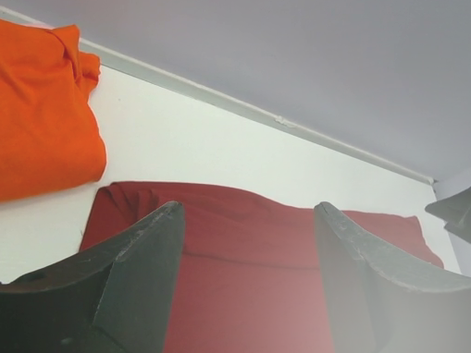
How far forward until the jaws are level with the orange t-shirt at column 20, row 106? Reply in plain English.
The forward distance from the fingertips along the tool axis to the orange t-shirt at column 20, row 106 is 7.3 in.
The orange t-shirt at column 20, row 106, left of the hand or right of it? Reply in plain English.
The orange t-shirt at column 20, row 106 is positioned to the gripper's left.
